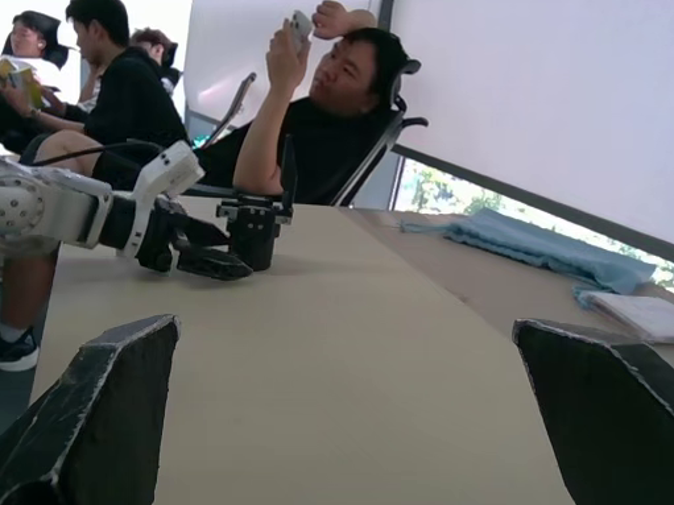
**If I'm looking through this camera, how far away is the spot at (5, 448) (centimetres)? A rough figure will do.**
Around 6 centimetres.

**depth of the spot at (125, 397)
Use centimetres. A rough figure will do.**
That's 7 centimetres.

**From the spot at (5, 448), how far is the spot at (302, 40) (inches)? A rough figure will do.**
That's roughly 47 inches.

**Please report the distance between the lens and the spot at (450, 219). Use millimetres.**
890 millimetres.

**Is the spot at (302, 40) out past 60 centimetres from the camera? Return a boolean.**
true

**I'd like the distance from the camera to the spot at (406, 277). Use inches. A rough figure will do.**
I'd estimate 23 inches.

